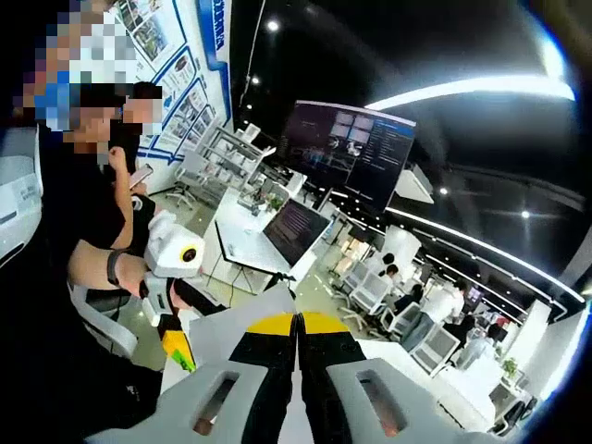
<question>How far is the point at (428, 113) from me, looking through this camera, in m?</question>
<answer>1.68</answer>
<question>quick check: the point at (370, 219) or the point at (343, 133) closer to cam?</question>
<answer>point at (343, 133)</answer>
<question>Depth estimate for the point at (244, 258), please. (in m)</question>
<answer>0.59</answer>
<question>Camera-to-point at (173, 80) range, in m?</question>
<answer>1.24</answer>
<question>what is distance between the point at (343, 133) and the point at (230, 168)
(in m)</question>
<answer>4.57</answer>
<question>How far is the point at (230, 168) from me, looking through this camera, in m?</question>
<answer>4.70</answer>
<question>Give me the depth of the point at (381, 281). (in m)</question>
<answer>2.65</answer>
